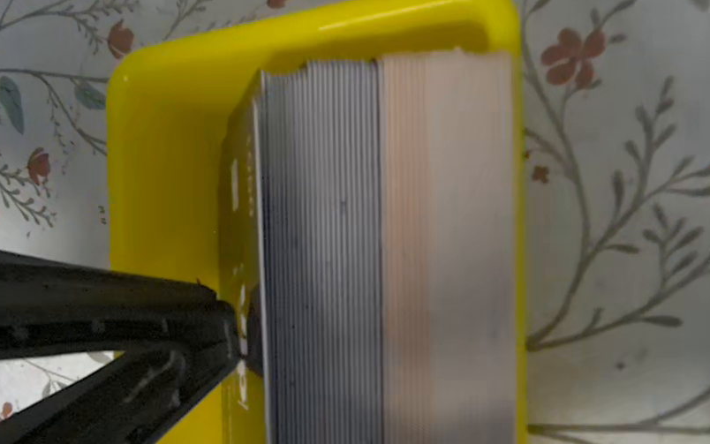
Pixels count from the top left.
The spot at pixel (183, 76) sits 0.141 m from the camera.
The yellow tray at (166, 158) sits 0.152 m from the camera.
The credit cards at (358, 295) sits 0.116 m from the camera.
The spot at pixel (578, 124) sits 0.149 m from the camera.
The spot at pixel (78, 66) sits 0.198 m from the camera.
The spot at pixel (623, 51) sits 0.147 m from the camera.
